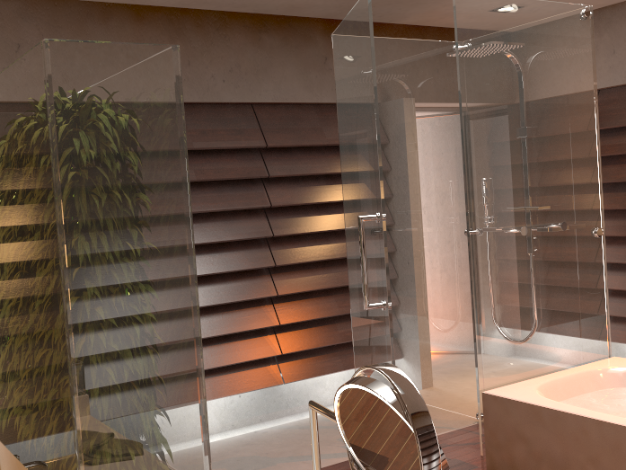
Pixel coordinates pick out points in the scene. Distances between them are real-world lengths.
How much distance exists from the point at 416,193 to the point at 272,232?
3.60ft

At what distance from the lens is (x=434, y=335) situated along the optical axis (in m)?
4.45

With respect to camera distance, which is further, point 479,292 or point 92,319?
point 479,292

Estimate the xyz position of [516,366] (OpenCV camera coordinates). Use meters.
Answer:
(0.90, 0.58, 3.54)

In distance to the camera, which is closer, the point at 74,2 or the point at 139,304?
the point at 139,304

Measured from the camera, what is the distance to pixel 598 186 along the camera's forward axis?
3848 millimetres

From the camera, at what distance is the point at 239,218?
16.4 ft

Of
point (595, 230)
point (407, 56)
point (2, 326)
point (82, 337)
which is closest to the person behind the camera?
point (82, 337)

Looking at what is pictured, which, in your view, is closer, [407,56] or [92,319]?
[92,319]

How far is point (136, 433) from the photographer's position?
2.04 m

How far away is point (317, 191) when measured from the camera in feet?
17.3

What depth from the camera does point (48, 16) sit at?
14.3 feet

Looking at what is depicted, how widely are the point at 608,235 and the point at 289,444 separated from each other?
109 inches

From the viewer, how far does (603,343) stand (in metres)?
3.87

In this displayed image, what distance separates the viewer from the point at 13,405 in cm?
253

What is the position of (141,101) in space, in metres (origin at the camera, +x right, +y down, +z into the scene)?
(-0.44, -0.34, 2.04)

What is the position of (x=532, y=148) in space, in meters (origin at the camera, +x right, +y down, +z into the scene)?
(0.99, -0.39, 3.59)

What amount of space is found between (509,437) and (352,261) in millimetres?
1157

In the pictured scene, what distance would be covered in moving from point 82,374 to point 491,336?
79.2 inches

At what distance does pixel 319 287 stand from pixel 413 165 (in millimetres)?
1250

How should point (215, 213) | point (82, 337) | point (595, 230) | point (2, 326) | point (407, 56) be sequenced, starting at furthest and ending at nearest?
point (215, 213), point (407, 56), point (595, 230), point (2, 326), point (82, 337)

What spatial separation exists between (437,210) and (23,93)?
279cm

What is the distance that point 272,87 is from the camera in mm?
5129
